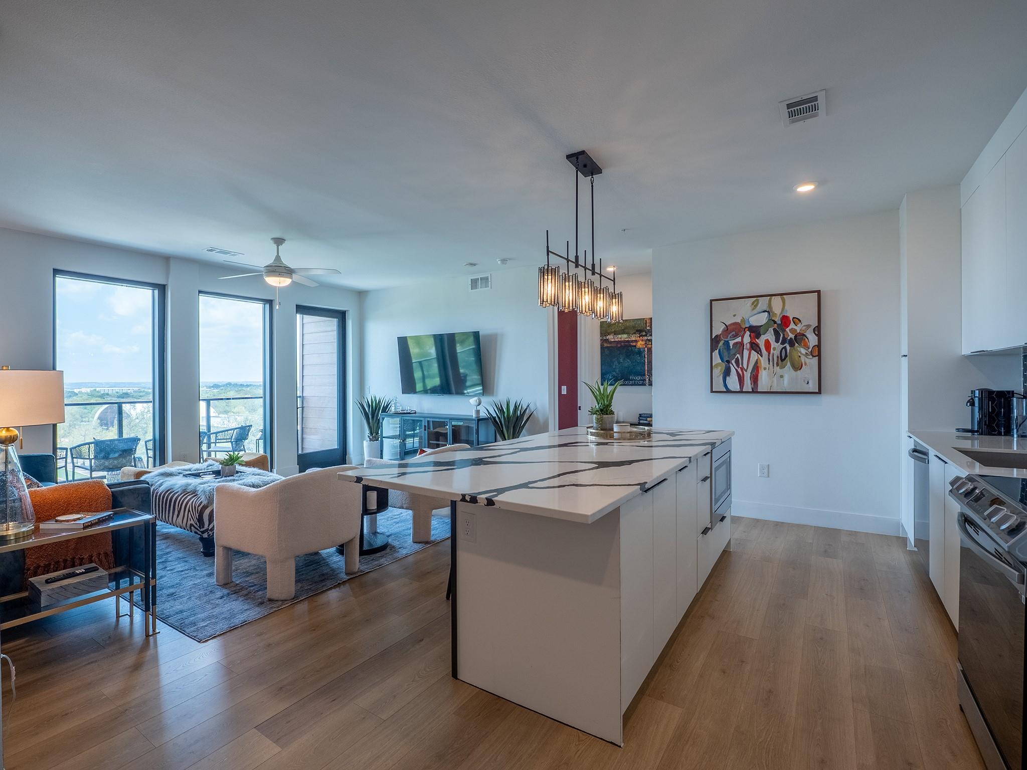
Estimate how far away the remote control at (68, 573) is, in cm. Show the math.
Edges: (44, 582), (98, 566)
Actual size parallel to the image plane ≈ 28.1 cm
Size in the image = √((98 − 44)² + (582 − 566)²) = 56 px
Focal length ≈ 470 px
Distance = focal length × actual size ÷ size in the image = 470 × 28.1 ÷ 56 = 235.8 cm
